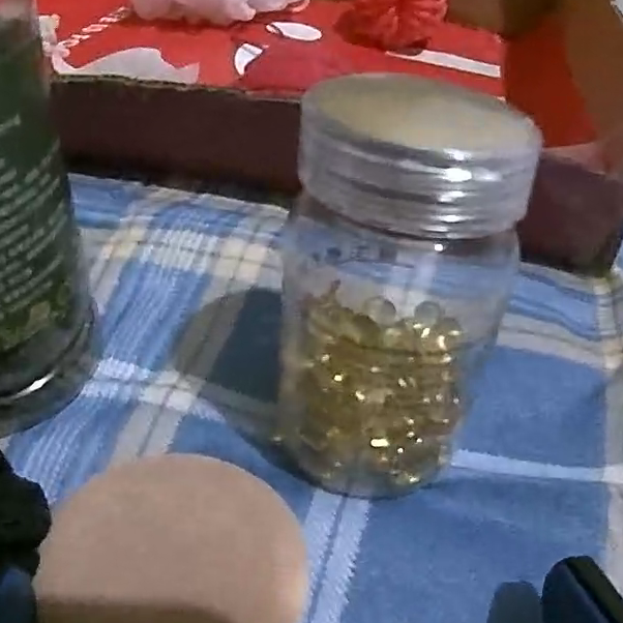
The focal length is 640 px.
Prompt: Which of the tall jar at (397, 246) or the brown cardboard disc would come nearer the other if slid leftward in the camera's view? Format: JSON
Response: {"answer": "the tall jar"}

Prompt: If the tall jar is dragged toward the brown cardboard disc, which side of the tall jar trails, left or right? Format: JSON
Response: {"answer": "right"}

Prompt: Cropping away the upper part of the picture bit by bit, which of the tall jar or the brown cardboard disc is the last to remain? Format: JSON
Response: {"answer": "the brown cardboard disc"}

